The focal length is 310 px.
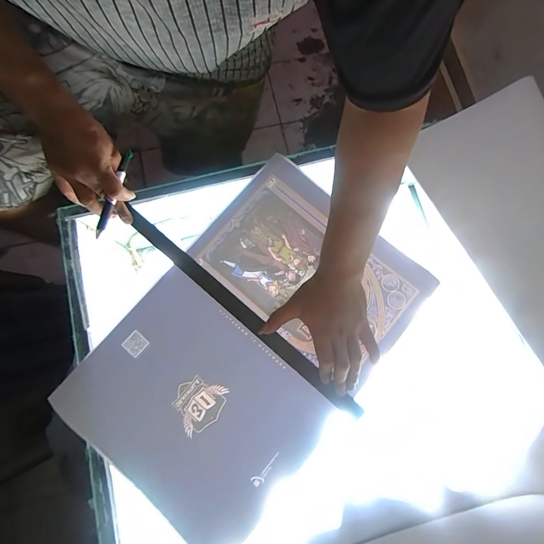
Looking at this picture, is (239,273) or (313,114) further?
(313,114)

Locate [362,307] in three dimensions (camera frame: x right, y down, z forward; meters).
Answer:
(0.122, 0.048, 0.415)

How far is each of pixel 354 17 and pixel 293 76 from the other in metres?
1.297

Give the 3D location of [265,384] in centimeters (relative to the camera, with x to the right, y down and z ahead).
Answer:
(-0.9, 16.4, 44.5)

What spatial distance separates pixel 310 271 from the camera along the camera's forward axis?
17.76 inches

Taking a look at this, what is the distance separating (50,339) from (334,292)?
1024 mm

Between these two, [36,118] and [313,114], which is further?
[313,114]

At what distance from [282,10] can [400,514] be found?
57.7cm

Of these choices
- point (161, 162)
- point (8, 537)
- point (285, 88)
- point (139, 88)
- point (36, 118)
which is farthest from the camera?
point (285, 88)

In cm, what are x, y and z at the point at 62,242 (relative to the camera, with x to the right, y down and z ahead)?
(-31.4, -4.4, 45.7)

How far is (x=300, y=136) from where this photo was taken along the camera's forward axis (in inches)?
51.07

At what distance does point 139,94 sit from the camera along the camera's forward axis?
47.7 centimetres

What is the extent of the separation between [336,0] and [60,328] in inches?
46.62

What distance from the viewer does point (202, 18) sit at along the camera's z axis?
0.238 metres

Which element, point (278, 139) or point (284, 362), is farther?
point (278, 139)

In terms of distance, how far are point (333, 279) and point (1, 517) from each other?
4.384 feet

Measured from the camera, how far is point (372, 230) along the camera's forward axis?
1.168ft

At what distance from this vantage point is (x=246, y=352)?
0.462 m

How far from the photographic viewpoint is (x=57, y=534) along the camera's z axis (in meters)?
1.071

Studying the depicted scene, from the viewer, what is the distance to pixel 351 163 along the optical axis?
340mm

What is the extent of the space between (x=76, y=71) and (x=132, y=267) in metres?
0.362

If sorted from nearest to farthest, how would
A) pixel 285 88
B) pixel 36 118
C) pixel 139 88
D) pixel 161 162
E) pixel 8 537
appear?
pixel 36 118
pixel 139 88
pixel 161 162
pixel 8 537
pixel 285 88

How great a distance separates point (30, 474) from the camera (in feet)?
3.640
